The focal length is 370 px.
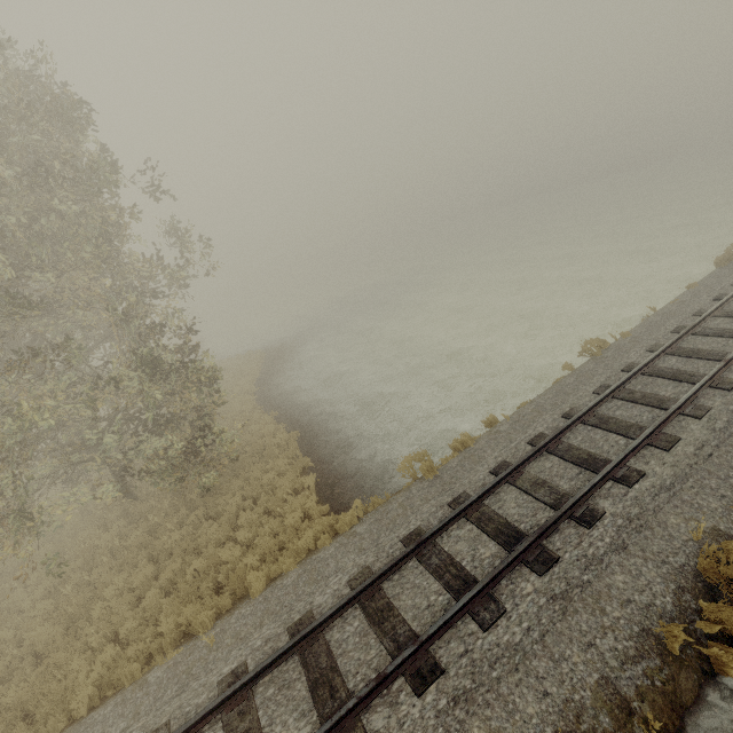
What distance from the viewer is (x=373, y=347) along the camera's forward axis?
23344mm

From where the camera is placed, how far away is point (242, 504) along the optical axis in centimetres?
1227

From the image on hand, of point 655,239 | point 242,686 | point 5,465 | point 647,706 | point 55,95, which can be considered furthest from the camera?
point 655,239

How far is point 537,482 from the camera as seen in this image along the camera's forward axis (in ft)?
27.3

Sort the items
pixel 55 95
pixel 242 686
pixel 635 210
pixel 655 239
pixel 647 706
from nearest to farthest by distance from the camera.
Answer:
pixel 647 706, pixel 242 686, pixel 55 95, pixel 655 239, pixel 635 210

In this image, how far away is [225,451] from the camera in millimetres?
12898

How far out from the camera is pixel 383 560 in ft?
25.8

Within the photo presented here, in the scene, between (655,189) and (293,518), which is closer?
(293,518)

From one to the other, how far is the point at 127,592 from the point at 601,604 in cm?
1177

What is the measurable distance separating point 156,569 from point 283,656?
6.34 meters

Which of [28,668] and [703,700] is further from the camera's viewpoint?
[28,668]

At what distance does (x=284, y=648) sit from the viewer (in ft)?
21.7

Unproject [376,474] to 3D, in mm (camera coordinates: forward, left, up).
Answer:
(11758, -312, -3472)

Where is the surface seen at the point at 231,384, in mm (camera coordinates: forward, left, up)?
(24750, 9088, -1199)

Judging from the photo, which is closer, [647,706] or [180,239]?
[647,706]

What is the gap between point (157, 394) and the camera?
10.8m

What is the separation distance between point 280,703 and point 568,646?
4.72 m

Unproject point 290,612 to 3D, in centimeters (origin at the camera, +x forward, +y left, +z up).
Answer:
(754, 157, -505)

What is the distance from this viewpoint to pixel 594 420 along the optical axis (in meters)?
9.49

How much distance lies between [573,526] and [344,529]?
5.28 metres
